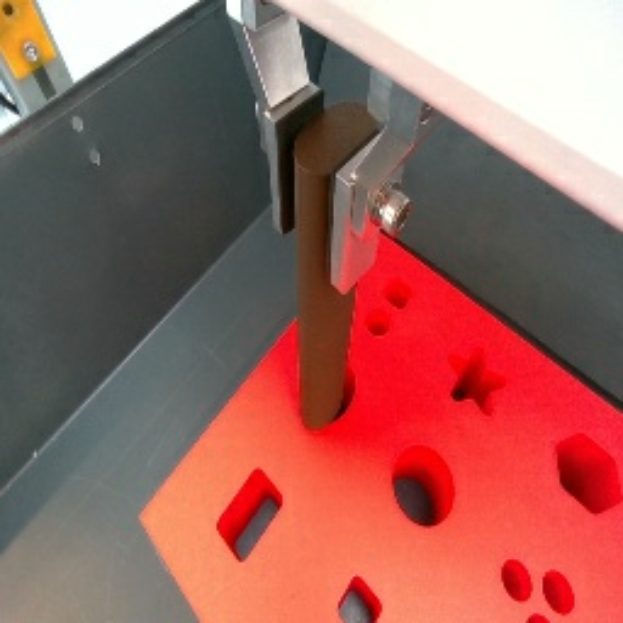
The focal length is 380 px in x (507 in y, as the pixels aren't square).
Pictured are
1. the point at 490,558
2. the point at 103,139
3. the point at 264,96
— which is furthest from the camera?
the point at 103,139

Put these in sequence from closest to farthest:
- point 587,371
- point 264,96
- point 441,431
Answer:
point 264,96 → point 441,431 → point 587,371

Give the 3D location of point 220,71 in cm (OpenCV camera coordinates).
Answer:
(-6.9, -14.8, 31.0)

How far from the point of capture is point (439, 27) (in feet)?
0.23

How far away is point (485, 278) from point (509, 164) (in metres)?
0.07

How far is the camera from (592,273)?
0.912ft

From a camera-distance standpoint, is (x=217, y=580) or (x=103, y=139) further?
(x=103, y=139)

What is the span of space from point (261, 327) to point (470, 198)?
0.642 ft

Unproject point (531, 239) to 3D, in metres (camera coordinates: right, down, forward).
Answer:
(0.179, -0.043, 0.297)

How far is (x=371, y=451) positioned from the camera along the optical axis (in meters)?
0.23

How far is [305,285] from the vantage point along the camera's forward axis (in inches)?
5.91

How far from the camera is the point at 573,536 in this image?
0.20 meters

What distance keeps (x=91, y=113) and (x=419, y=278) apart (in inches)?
9.64

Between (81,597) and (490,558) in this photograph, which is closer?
(490,558)

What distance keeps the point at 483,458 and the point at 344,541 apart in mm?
89

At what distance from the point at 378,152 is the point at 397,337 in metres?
0.16

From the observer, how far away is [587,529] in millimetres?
202

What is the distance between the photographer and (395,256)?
0.29m

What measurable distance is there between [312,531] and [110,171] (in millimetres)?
230

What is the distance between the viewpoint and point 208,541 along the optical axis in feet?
0.68

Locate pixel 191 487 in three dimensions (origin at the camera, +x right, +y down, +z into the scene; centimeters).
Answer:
(-6.6, 7.8, 22.2)

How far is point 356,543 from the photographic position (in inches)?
8.03

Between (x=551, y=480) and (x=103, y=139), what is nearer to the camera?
(x=551, y=480)
